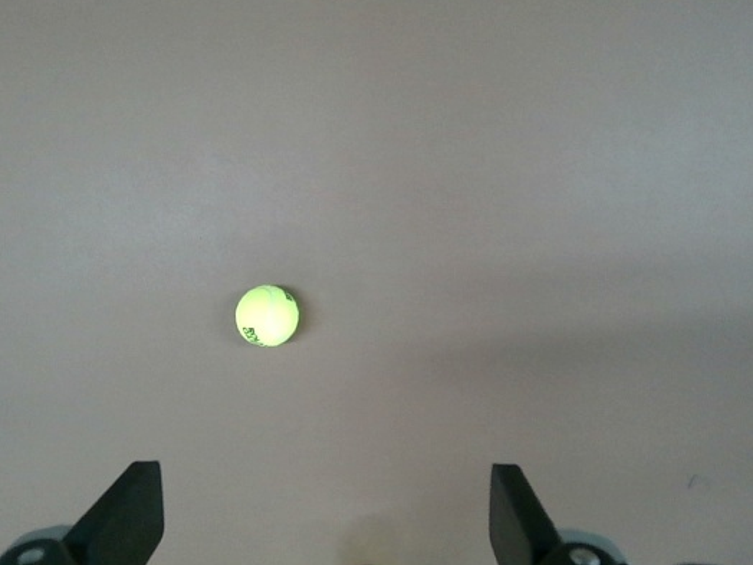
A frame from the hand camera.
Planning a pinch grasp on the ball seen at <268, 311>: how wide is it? 67 millimetres
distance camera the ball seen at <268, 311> 596 millimetres
